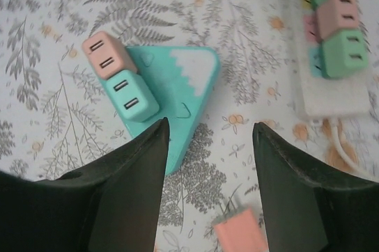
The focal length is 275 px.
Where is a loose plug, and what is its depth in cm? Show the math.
Location: (242, 235)
Opposite edges: (218, 241), (260, 228)
Size in pixels = sqrt((260 - 218)^2 + (241 - 228)^2) = 44 px
Physical size: about 4.2 cm
Depth = focal length * physical size / size in pixels = 275 * 4.2 / 44 = 26.2 cm
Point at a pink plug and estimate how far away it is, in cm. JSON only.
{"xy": [106, 54], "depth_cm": 23.4}
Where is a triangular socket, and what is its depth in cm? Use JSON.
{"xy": [188, 76], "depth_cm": 27.3}
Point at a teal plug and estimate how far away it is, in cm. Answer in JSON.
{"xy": [132, 99], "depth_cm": 22.7}
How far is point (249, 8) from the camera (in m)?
0.35
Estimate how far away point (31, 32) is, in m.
0.31
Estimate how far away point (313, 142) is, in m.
0.32
